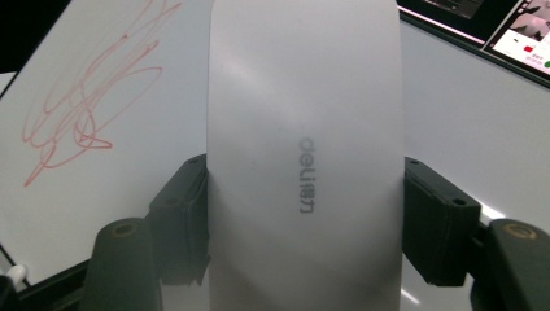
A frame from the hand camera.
**The eraser at pixel (302, 156) to the scribble at pixel (83, 103), how far?
(A) 42.0 cm
(B) 21.3 cm**
B

**How far is point (365, 228) located from point (74, 113)?
(A) 23.5 cm
(B) 44.8 cm**
A

**Estimate the distance from the camera to the eraser at pixel (302, 156).
(A) 8.2 cm
(B) 4.1 cm**
A

**Tell me how far into the scene the scribble at pixel (83, 103) sits, measured from the camera.
(A) 15.5 cm
(B) 11.0 cm
(C) 7.7 cm
(D) 21.9 cm**
D

